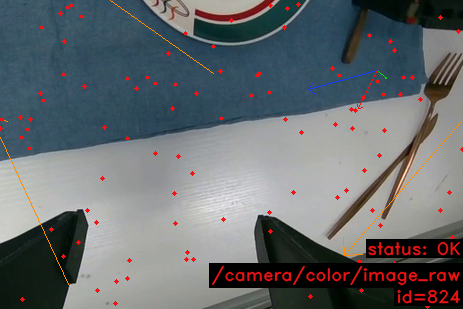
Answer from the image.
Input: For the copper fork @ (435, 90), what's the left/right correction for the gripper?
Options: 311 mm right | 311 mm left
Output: 311 mm right
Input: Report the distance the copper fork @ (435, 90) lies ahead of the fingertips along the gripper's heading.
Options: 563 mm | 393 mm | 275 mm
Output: 275 mm
